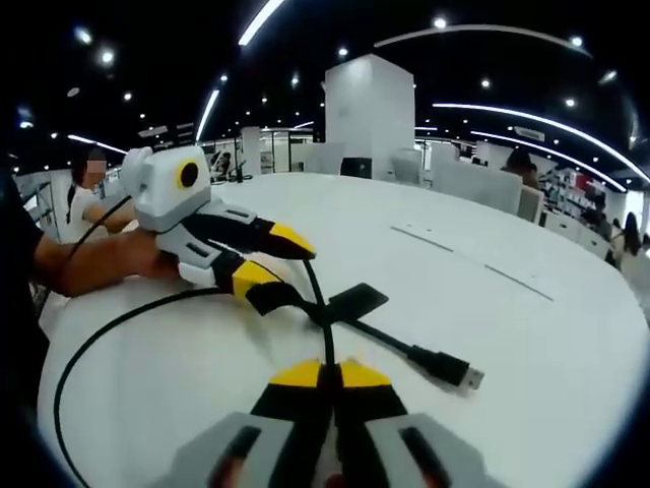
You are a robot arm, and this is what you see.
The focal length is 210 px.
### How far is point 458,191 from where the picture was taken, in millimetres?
roughly 852 mm

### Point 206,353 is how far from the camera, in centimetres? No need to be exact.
roughly 13 cm

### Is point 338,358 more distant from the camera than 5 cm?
yep

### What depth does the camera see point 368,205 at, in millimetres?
roughly 519 mm

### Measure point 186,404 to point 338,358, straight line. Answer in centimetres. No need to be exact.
roughly 11 cm

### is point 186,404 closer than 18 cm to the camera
yep

